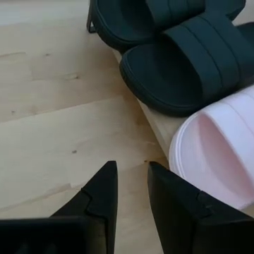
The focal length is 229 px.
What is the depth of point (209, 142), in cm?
21.5
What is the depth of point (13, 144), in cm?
24.6
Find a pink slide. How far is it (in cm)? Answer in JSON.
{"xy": [251, 142], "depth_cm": 19.6}
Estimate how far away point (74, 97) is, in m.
0.285
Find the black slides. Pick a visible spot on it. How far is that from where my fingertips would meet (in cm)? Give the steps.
Where the fingertips would meet: pixel (133, 169), depth ≈ 11.0 cm
Black slides: pixel (202, 56), depth ≈ 22.3 cm
Forward = object depth - fingertip depth = 22.3 - 11.0 = 11.3 cm
Right of the fingertips ≈ 7.8 cm
Down from the fingertips ≈ -9.0 cm
Distance = √(forward² + right² + down²) = √(11.3² + 7.8² + (-9.0)²) = 16.4 cm
